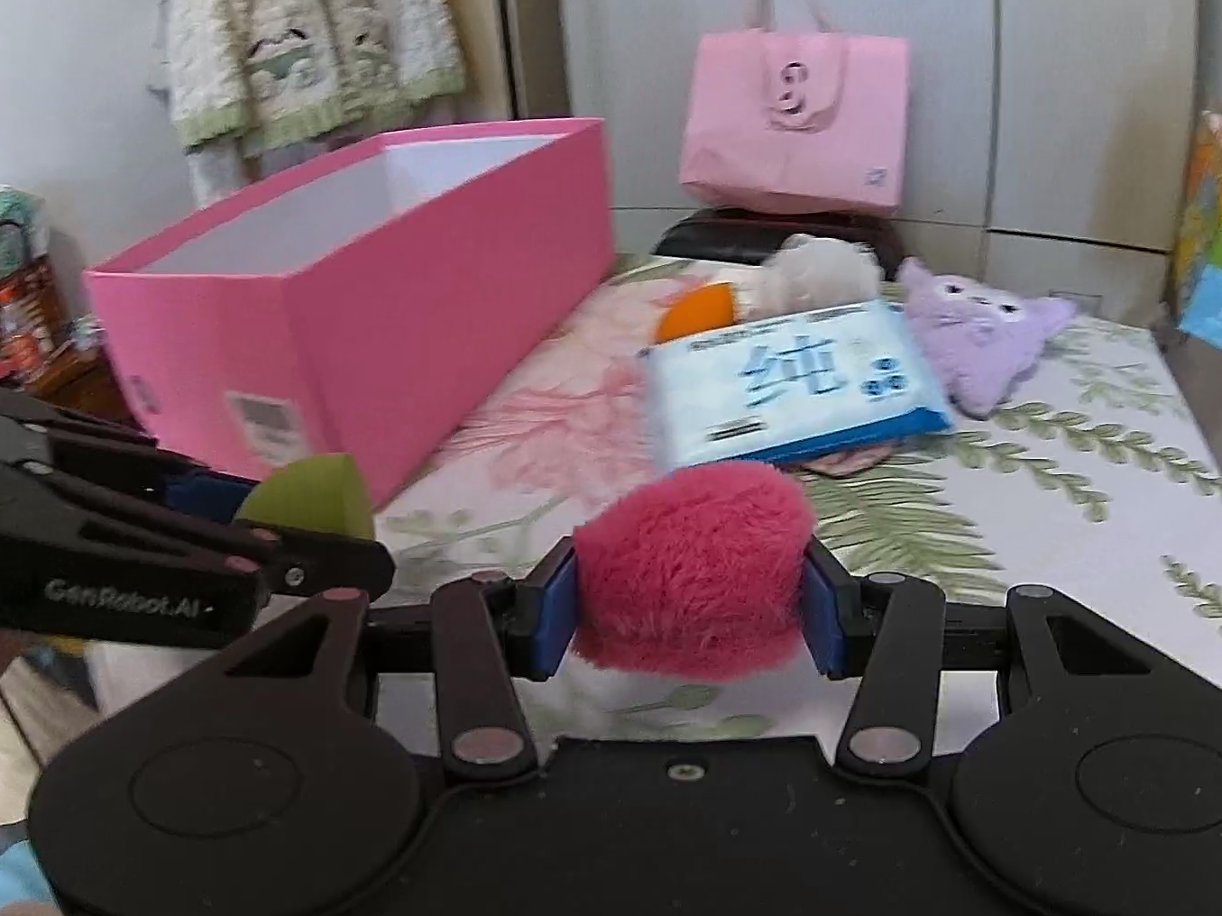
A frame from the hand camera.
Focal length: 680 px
If I put my fingers on the left side of the purple plush, from the camera's view, are they between the purple plush and the fuzzy pink ball?
=> yes
After mirroring the image left-to-right, is the pink tote bag @ x=796, y=121 on the left or right side?
=> left
Trading the positions of the fuzzy pink ball and the purple plush, which of them, the purple plush or the fuzzy pink ball, moves to the left?
=> the purple plush
If pixel rows were numbered from the bottom of the photo upward, which of the fuzzy pink ball or the purple plush would sit on a higher-numbered row?
=> the purple plush
If you moved straight from the lens to each object at the same pace, which trip, to the purple plush or the fuzzy pink ball, would be slower?
=> the purple plush
